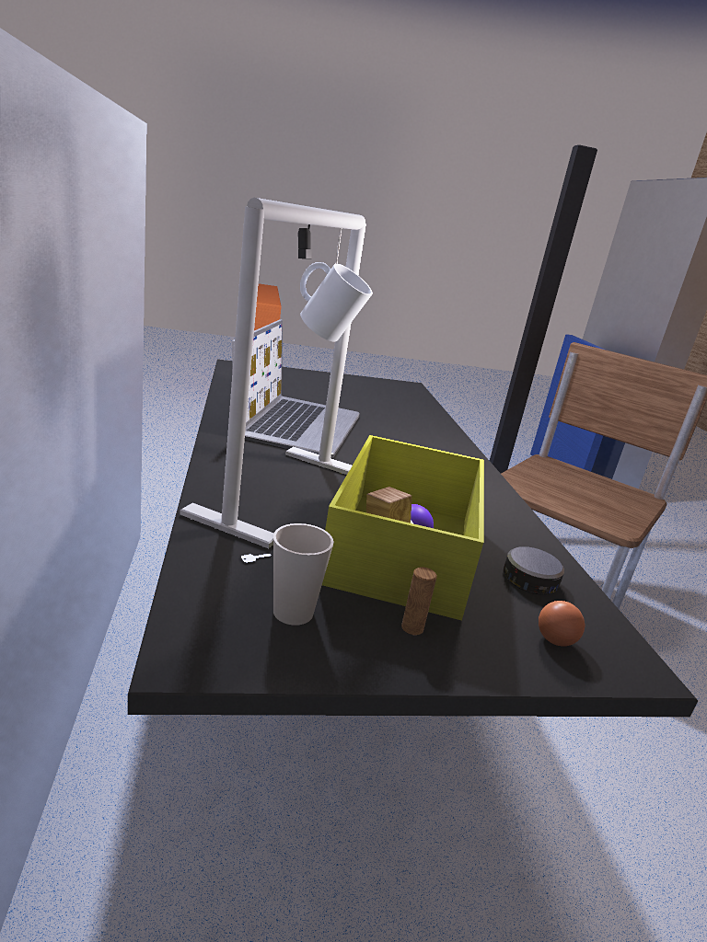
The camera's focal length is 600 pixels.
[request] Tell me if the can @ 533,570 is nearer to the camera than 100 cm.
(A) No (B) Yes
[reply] (B)
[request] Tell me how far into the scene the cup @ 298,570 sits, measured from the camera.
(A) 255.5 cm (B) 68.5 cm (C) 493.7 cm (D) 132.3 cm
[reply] (B)
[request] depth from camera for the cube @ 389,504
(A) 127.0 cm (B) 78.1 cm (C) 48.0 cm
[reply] (B)
